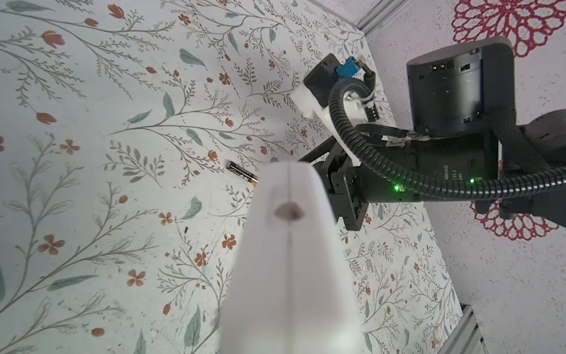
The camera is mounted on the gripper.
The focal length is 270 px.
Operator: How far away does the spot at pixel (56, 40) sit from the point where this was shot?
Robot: 25.7 centimeters
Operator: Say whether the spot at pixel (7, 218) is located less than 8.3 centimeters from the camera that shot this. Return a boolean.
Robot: false
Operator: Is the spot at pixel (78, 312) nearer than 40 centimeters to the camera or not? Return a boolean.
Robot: true
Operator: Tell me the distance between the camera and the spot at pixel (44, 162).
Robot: 21.9 centimeters
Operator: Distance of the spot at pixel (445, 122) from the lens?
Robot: 21.0 centimeters
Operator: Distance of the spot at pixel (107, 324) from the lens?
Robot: 20.7 centimeters
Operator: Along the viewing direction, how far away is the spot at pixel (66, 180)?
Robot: 22.4 centimeters
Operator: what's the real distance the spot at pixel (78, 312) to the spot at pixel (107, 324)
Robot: 2.2 centimeters
